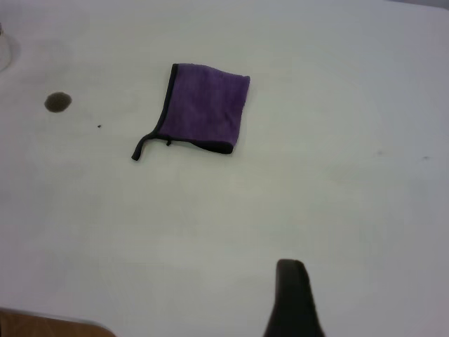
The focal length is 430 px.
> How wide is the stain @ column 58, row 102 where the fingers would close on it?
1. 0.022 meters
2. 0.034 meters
2. 0.034 meters
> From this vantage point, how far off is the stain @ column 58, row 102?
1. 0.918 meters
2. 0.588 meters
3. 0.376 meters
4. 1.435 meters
2. 0.588 meters
